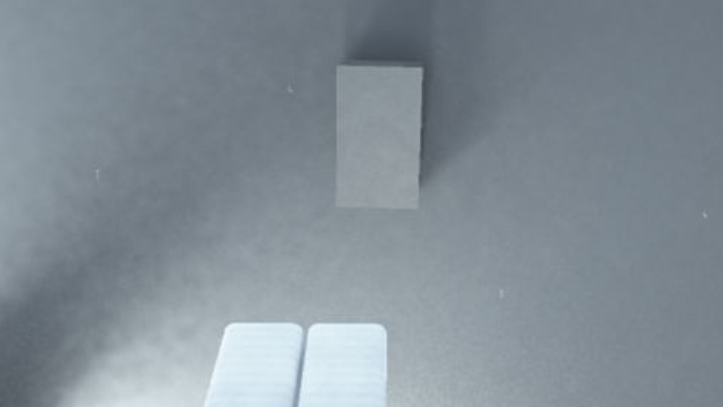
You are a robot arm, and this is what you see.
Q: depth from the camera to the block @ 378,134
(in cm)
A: 32.1 centimetres
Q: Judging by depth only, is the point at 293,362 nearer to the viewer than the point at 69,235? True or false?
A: true
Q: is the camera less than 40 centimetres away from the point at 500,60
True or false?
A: true
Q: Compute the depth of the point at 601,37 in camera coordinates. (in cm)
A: 33.9 centimetres
